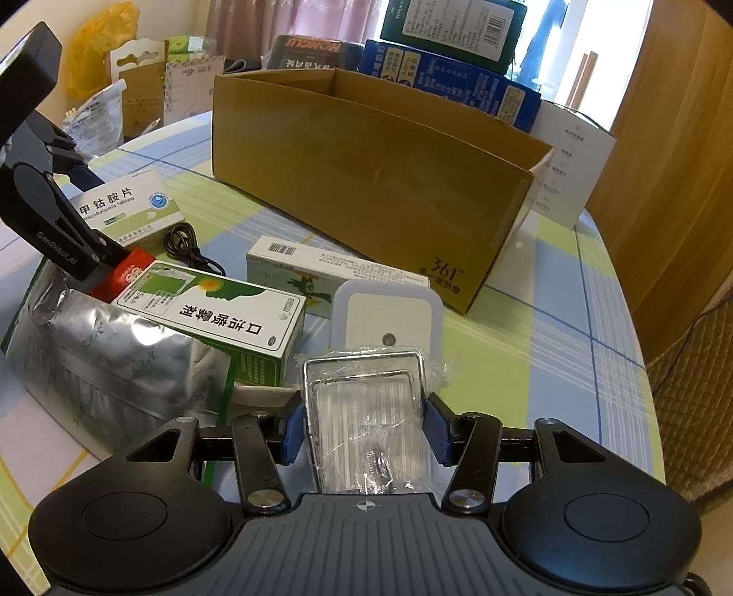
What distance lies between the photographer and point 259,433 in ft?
0.28

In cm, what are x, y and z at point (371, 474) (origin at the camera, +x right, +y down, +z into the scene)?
(0.2, 6.0, 12.3)

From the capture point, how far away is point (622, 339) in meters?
0.31

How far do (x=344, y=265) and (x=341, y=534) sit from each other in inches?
7.67

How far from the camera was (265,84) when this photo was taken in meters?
0.25

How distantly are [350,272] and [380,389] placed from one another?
0.11 metres

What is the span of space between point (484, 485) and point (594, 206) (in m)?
0.75

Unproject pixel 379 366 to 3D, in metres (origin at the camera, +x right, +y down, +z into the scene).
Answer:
(0.005, 0.020, 0.138)

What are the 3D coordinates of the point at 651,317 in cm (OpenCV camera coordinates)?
(74.6, -0.2, 67.2)

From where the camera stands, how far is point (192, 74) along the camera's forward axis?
929 millimetres

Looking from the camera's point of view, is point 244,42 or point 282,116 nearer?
point 282,116

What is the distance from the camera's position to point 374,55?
0.42 m

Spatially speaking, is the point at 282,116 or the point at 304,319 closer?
the point at 304,319

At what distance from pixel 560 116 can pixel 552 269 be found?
24.5cm

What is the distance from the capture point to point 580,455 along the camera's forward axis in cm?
7.0

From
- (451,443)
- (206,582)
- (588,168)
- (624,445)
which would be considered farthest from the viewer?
(588,168)

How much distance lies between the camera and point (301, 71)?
0.37 meters

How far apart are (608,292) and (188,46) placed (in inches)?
63.83

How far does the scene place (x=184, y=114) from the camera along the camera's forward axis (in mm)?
1011

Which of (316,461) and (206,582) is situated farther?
(316,461)

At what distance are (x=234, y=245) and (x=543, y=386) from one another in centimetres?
28.5

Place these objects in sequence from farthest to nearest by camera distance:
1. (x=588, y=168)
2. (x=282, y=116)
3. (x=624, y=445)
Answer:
(x=588, y=168) → (x=282, y=116) → (x=624, y=445)

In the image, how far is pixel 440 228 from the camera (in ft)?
0.82
